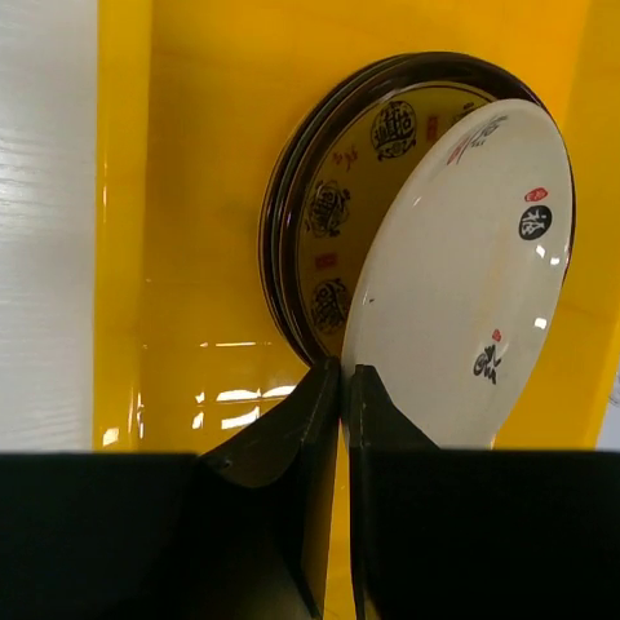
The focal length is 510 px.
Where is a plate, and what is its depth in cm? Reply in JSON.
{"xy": [355, 149], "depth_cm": 19.3}
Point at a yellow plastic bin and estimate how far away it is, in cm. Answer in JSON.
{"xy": [208, 83], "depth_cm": 18.9}
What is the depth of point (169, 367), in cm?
21.2
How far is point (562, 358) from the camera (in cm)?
28.3
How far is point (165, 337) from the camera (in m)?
0.207
